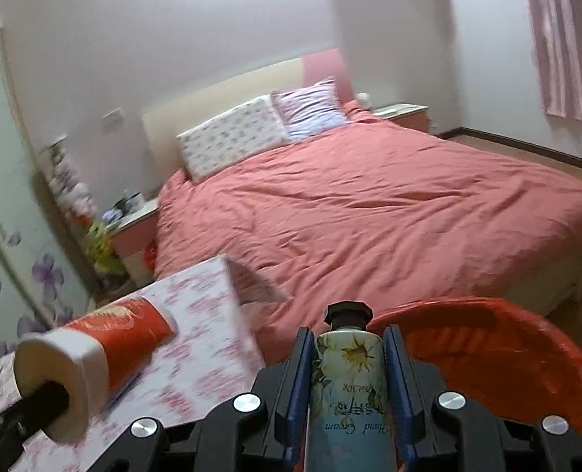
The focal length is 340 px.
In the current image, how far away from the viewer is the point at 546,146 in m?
2.016

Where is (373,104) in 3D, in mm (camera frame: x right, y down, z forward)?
(619, -1054, 2548)

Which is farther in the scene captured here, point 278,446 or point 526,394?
point 526,394

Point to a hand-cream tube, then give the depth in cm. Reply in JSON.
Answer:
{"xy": [351, 447], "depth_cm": 8.2}

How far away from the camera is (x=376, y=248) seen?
87.9 cm

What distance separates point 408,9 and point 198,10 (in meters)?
1.662

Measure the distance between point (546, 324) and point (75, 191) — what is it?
247.3 cm

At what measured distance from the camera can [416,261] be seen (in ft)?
2.546

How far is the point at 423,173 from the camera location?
1.217 meters

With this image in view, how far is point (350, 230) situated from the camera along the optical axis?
1.024 metres

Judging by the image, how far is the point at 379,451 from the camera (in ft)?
0.265

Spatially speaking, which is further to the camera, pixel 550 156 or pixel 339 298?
pixel 550 156

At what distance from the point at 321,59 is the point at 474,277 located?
2.102m

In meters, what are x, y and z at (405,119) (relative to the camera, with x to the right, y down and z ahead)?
(0.793, -0.849, 2.282)

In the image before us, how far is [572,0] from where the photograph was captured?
1194 millimetres

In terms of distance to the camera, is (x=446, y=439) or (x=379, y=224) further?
(x=379, y=224)

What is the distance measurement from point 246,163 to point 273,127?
316 millimetres

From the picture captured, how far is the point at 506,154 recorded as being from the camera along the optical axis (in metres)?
2.255
